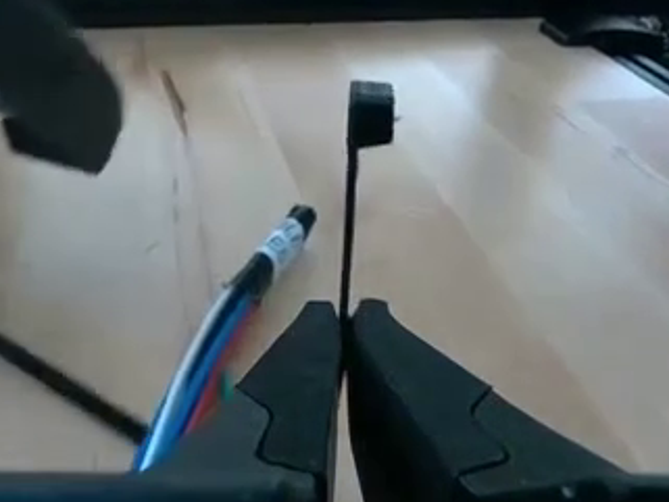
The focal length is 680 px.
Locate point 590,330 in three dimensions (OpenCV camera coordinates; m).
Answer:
(0.065, 0.020, 0.181)

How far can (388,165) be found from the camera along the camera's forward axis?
24.0 cm

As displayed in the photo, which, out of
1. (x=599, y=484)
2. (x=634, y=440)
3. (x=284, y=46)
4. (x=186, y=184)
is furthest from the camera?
(x=284, y=46)

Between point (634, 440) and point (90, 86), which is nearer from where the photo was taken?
point (90, 86)

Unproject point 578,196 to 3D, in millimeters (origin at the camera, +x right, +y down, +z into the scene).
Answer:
(81, -18, 235)

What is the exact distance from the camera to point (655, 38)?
1.210 ft

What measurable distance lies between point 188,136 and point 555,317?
5.52 inches

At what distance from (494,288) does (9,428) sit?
127 millimetres

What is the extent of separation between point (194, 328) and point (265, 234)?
4.4 centimetres

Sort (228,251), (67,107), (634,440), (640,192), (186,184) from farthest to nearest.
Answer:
1. (640,192)
2. (186,184)
3. (228,251)
4. (634,440)
5. (67,107)

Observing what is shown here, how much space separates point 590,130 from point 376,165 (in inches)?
3.84

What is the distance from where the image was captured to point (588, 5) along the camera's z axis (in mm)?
391

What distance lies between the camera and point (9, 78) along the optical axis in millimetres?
106

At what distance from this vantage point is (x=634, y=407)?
16.2cm

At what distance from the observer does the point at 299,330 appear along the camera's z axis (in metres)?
0.094

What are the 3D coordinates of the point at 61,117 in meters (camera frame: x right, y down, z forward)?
(-0.051, -0.025, 0.120)

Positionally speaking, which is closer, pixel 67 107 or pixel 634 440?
pixel 67 107

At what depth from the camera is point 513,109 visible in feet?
0.949

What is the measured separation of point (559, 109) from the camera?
293 mm

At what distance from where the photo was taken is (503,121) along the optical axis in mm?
277

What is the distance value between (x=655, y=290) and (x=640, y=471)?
67 millimetres

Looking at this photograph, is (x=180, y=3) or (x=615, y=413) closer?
(x=615, y=413)

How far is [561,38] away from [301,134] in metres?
0.180
